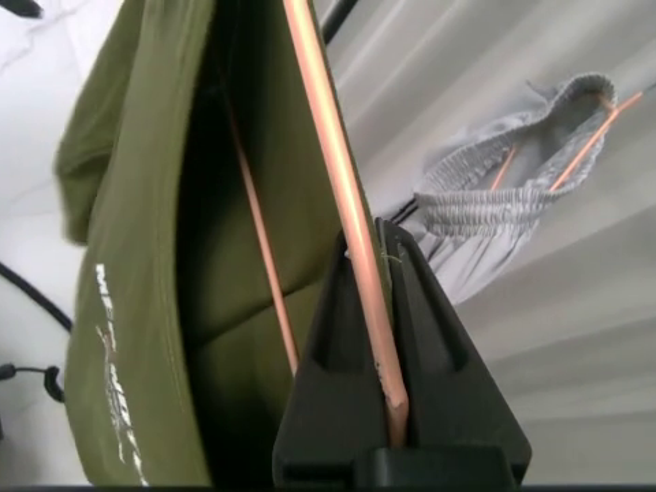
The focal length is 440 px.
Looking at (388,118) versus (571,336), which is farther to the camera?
(388,118)

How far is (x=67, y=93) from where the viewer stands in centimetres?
124.1

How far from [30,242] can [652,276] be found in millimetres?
1389

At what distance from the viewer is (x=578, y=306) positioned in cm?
102.5

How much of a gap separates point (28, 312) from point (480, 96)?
1.227m

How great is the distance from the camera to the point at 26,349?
96.2cm

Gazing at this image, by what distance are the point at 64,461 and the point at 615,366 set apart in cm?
121.2

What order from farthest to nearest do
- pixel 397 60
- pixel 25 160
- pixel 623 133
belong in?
pixel 397 60 → pixel 25 160 → pixel 623 133

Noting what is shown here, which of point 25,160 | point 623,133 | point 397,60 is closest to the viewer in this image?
point 623,133

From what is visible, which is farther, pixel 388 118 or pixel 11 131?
pixel 388 118

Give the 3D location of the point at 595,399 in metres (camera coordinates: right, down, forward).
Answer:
(0.627, 0.361, 1.017)

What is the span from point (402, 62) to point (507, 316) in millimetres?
806

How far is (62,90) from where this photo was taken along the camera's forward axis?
4.065 ft

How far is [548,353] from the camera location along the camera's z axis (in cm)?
109.3

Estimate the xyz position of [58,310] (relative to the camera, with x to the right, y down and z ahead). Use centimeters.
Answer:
(-62.5, 15.0, 102.2)

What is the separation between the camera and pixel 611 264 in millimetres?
957

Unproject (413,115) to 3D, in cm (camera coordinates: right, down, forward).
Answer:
(26.7, -41.0, 137.8)

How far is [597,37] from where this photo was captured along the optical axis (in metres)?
0.919

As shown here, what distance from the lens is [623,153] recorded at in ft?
2.999

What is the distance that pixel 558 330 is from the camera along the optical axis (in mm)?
1068

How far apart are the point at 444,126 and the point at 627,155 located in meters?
0.496

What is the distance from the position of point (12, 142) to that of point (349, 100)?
1.010 metres

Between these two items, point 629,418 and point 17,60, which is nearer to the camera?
point 629,418
